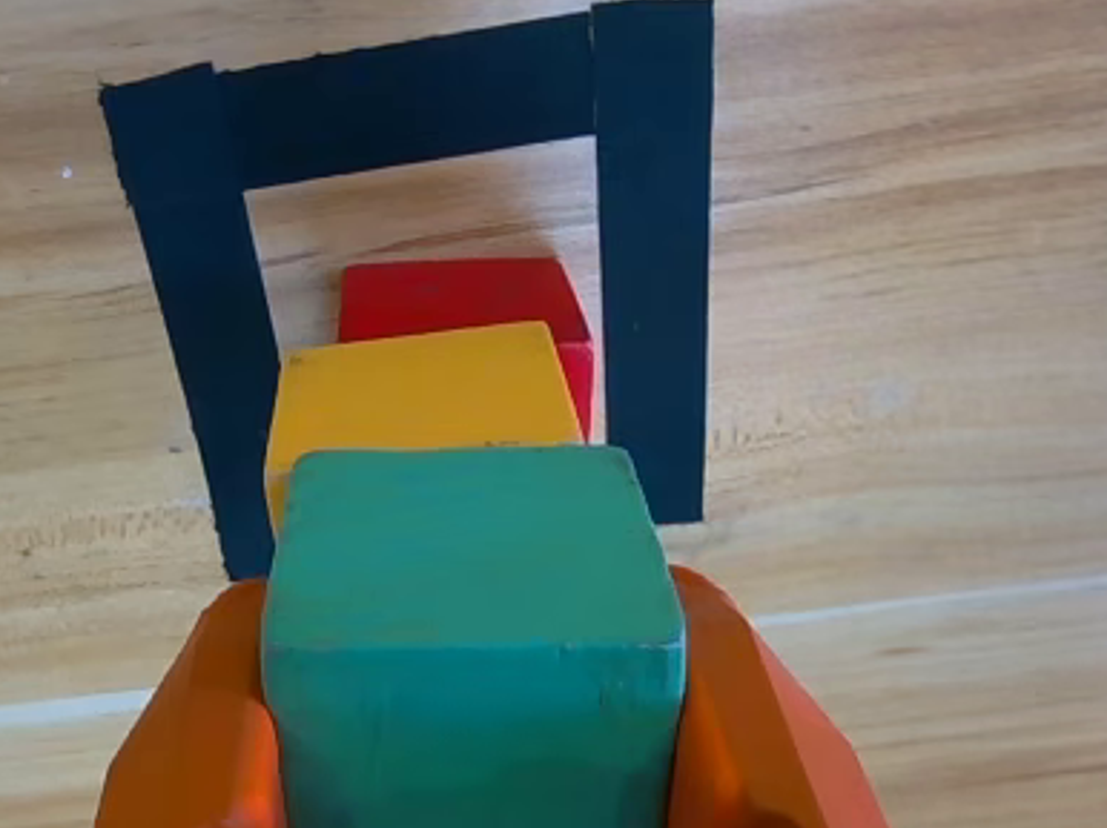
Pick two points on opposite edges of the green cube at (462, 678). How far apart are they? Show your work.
True span ≈ 4.1 cm
Endpoints: (265, 684), (687, 673)
Span in pixels = sqrt((687 - 265)^2 + (684 - 673)^2) = 422 px
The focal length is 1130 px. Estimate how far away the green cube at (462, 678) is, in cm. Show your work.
Distance = focal length * true span / span in pixels = 1130 * 4.1 / 422 = 11.0 cm
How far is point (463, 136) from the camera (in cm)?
19.4
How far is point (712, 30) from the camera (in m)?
0.185
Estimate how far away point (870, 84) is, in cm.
19.0
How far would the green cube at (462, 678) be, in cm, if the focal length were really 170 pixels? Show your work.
Distance = focal length * true span / span in pixels = 170 * 4.1 / 422 = 1.7 cm
